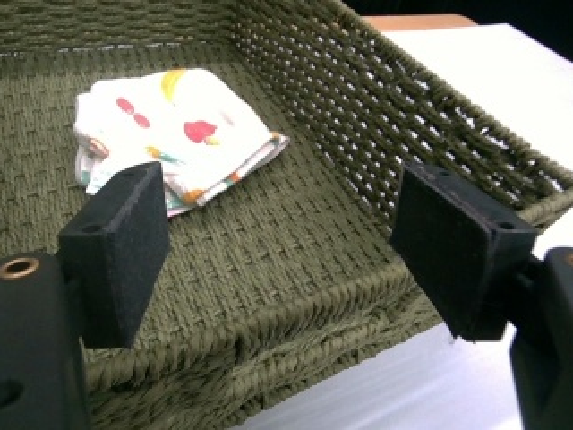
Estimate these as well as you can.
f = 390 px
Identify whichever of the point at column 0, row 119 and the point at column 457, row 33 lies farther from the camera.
The point at column 457, row 33.

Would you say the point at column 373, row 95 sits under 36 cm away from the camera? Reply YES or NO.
YES.

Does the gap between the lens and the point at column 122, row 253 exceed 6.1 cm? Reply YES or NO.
YES.

